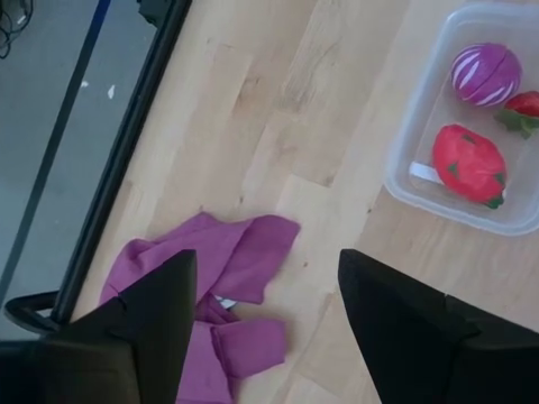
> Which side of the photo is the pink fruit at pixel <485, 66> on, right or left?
right
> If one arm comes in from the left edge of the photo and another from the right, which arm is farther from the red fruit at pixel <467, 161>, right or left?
left
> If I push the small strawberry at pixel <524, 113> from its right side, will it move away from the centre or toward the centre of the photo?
toward the centre
